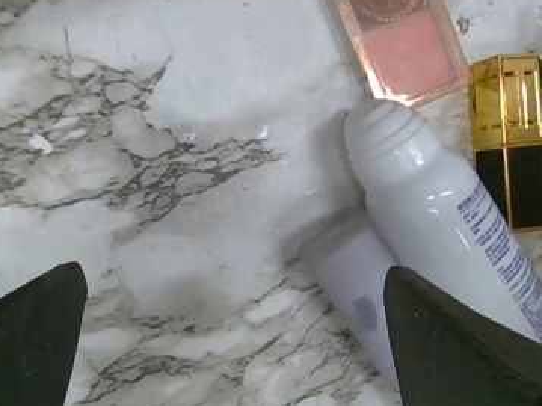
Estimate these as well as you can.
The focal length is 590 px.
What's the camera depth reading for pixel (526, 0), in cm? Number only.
27.2
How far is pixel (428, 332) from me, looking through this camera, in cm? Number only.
11.1
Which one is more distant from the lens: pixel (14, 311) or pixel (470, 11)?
pixel (470, 11)
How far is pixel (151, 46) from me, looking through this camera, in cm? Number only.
22.7
